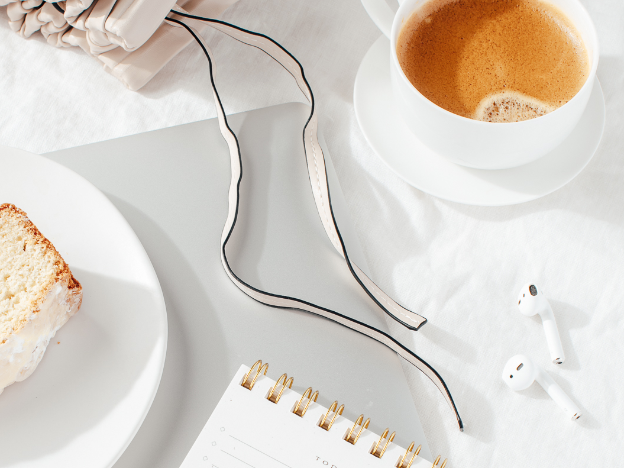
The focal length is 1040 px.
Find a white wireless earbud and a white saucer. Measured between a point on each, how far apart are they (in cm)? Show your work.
White wireless earbud: pixel (548, 319), depth: about 51.2 cm
White saucer: pixel (452, 173), depth: about 52.3 cm
Gap across the image: about 8.6 cm
Depth gap = 52.3 - 51.2 = 1.1 cm
Distance = sqrt(gap across the image^2 + depth gap^2) = sqrt(8.6^2 + 1.1^2) = 8.7 cm
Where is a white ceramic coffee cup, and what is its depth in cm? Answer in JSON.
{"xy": [451, 125], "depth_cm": 47.8}
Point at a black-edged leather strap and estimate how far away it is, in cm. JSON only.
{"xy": [319, 200], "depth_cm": 52.8}
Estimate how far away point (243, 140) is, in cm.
54.0
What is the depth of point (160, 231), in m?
0.521
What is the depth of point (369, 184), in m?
0.539
